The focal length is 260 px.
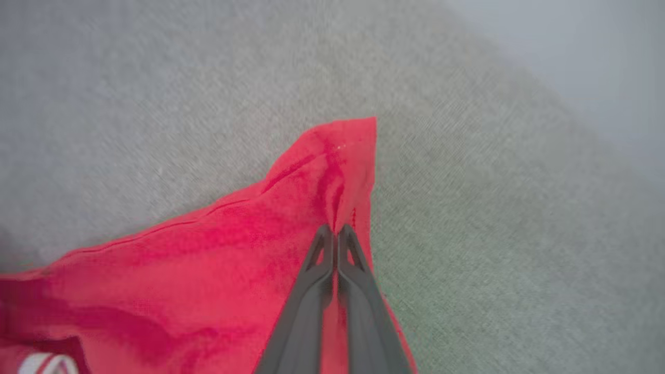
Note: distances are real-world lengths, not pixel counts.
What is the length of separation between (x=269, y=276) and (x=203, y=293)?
0.037 m

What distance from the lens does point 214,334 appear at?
140mm

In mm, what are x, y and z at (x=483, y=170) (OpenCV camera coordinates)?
(93, -10, 155)

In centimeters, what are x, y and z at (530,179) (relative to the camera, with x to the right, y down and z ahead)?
(12.3, -0.4, 15.6)

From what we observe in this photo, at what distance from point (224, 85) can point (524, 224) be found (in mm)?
204

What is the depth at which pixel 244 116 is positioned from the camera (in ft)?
0.519

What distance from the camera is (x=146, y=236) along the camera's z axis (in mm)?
143

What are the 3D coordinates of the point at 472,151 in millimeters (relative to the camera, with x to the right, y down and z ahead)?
(87, -22, 158)

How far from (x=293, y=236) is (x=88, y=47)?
20.0 centimetres

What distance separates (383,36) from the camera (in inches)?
6.80

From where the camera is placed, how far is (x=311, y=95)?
6.33 inches

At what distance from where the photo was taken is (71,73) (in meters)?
0.170

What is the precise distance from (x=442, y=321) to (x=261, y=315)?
9.9 centimetres

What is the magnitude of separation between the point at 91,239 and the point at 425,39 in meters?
0.254

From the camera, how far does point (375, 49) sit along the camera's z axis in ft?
0.557

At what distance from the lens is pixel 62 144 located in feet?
0.535

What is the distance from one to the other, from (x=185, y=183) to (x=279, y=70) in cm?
9.1

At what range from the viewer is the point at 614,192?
0.158 m
